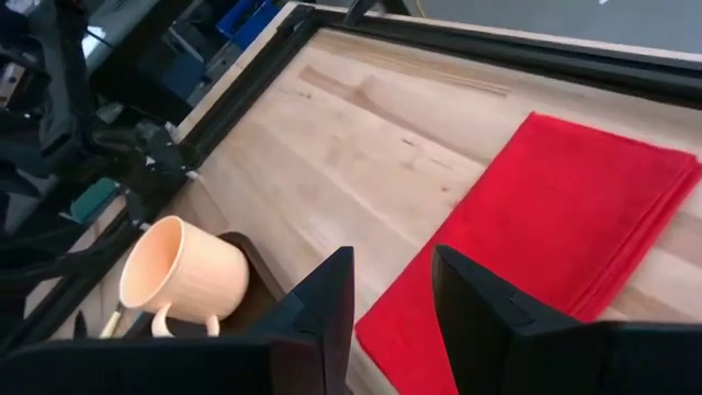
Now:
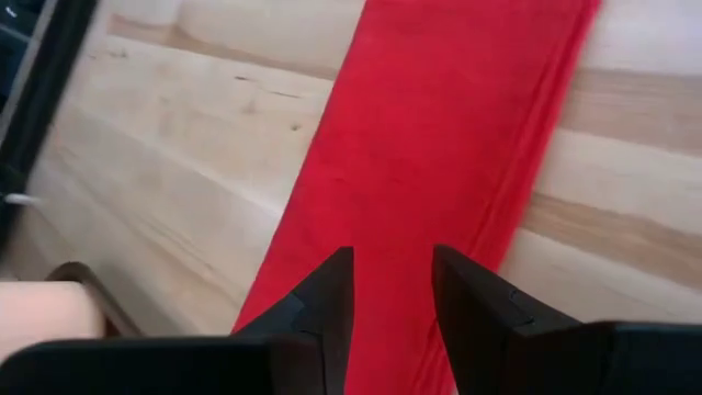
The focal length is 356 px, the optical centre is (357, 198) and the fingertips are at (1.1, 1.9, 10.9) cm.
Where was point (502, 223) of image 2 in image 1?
[597, 300]
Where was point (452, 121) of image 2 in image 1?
[573, 220]
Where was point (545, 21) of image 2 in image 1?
[659, 173]
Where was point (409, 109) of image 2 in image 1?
[542, 203]
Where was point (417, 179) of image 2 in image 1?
[537, 251]
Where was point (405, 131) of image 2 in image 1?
[535, 216]
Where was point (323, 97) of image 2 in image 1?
[473, 174]
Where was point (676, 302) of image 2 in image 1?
out of view
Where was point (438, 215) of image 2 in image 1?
[548, 280]
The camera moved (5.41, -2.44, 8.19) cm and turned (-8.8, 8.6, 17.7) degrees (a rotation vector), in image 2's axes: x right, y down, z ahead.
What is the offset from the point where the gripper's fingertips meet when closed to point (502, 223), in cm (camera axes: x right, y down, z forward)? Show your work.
Match in image 1: (597, 300)
Lens distortion: small
With the camera's turn undone = (597, 300) rotated by (8.8, -8.6, -17.7) degrees = (533, 176)
Disparity in y = 176 - 223 = -47 px
Pixels from centre = 176 - 198 = -22 px
Depth = (focal length · move down - pixels from centre · move ahead) / disparity = (356 · (-2.44) - (-22) · 8.19) / (-47) = (-868.64 - (-180.18)) / (-47) = -688.46 / (-47) = 14.6 cm
Right of the camera = (x - centre x) · depth / focal length = (502 - 357) · 14.6 / 356 = 5.9 cm
Down from the camera = (y - centre y) · depth / focal length = (223 - 198) · 14.6 / 356 = 1.0 cm
From the fingertips = (right, down, depth) - fingertips = (5.9, 1.0, 14.6) - (1.1, 1.9, 10.9) = (4.8, -0.9, 3.7) cm
Between the fingers? no
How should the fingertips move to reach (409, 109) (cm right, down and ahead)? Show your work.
Match in image 1: (542, 203)
Lens distortion: small
With the camera's turn undone = (542, 203) rotated by (8.8, -8.6, -17.7) degrees = (467, 104)
Disparity in x = 467 - 409 = 58 px
Pixels from centre = 467 - 357 = 110 px
Depth = (focal length · move right - pixels from centre · move ahead) / disparity = (356 · 5.41 - 110 · 8.19) / 58 = (1925.96 - 900.9) / 58 = 1025.06 / 58 = 17.7 cm
Right of the camera = (x - centre x) · depth / focal length = (409 - 357) · 17.7 / 356 = 2.6 cm
Down from the camera = (y - centre y) · depth / focal length = (109 - 198) · 17.7 / 356 = -4.4 cm
From the fingertips = (right, down, depth) - fingertips = (2.6, -4.4, 17.7) - (1.1, 1.9, 10.9) = (1.5, -6.3, 6.8) cm
Between the fingers? no
